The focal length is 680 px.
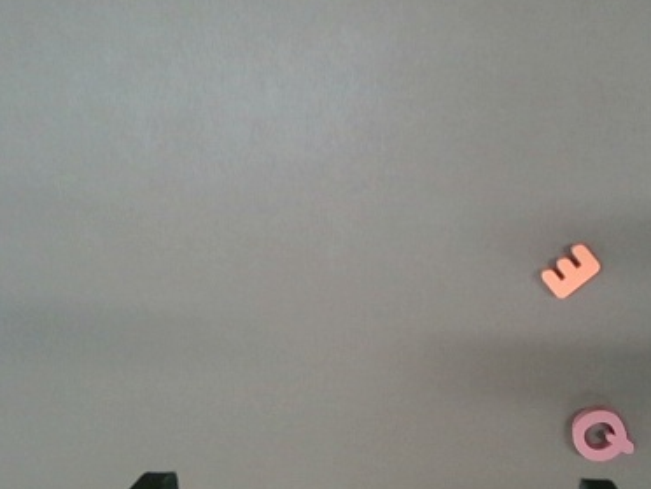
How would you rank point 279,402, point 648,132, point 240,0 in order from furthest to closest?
point 279,402
point 240,0
point 648,132

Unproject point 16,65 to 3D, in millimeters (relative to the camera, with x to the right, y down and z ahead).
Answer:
(-187, -109, 445)

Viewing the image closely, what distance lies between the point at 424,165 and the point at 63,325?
255 millimetres

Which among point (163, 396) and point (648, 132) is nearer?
point (648, 132)

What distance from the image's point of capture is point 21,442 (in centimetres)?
48.2

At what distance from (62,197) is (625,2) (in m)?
0.360

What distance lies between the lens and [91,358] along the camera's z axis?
46.3 cm

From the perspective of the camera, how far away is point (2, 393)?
1.573 feet

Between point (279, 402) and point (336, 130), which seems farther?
point (279, 402)

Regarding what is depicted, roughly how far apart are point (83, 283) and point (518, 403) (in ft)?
0.941

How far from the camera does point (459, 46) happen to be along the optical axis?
38.9cm

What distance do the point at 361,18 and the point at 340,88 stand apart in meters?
0.042

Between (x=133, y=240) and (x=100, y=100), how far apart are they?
0.088 m

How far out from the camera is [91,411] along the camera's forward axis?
46.9cm

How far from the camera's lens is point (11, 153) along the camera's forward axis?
0.454 meters

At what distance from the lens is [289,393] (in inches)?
17.30

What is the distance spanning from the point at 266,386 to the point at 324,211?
0.119 metres

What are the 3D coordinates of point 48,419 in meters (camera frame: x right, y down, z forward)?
(-0.182, 0.116, 0.476)

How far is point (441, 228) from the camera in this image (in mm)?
405

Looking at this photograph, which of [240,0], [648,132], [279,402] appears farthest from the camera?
[279,402]

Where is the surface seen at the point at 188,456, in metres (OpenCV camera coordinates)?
(-0.089, 0.139, 0.459)

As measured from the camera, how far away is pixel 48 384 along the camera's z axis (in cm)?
47.2
